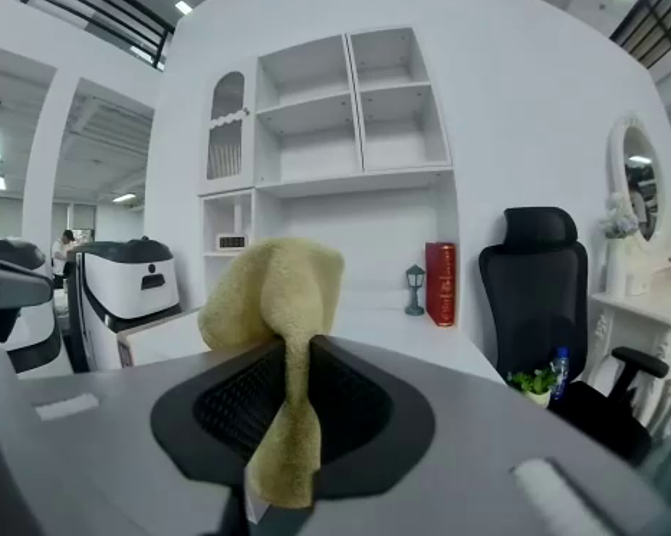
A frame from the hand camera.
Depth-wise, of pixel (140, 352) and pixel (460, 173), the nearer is pixel (140, 352).
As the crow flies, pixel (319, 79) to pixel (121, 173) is 430.6 cm.
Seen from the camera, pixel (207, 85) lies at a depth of 70.0 cm.
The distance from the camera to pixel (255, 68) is 65.0 cm.
